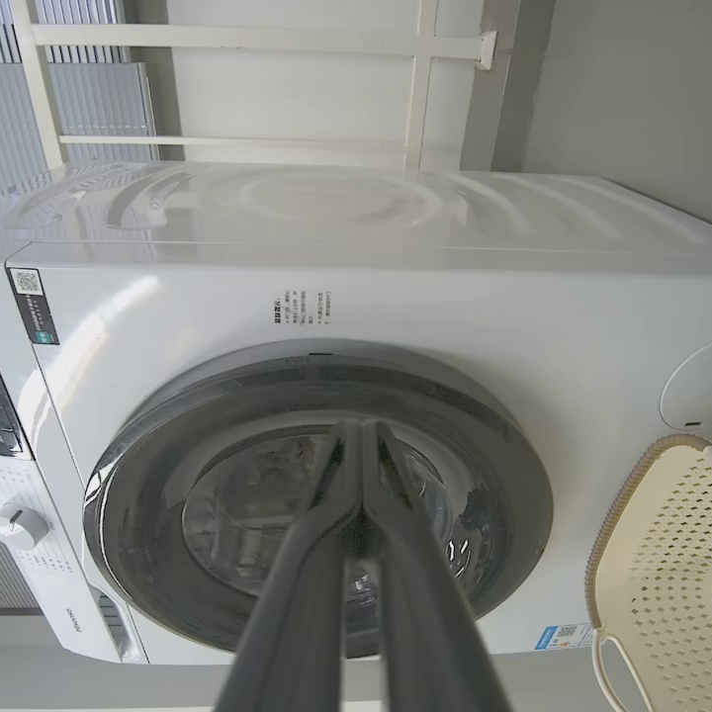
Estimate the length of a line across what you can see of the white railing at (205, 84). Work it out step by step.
Physical size ≈ 83.1 cm
Edges: (28, 84), (428, 84)
Apparent size = 428 - 28 = 400 px
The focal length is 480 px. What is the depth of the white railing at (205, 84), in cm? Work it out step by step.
Distance = focal length * physical size / apparent size = 480 * 83.1 / 400 = 99.7 cm
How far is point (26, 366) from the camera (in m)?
0.393
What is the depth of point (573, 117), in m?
0.841
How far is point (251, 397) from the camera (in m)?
0.363
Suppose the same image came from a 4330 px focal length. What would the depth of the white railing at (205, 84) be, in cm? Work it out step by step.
Distance = focal length * physical size / apparent size = 4330 * 83.1 / 400 = 899.6 cm
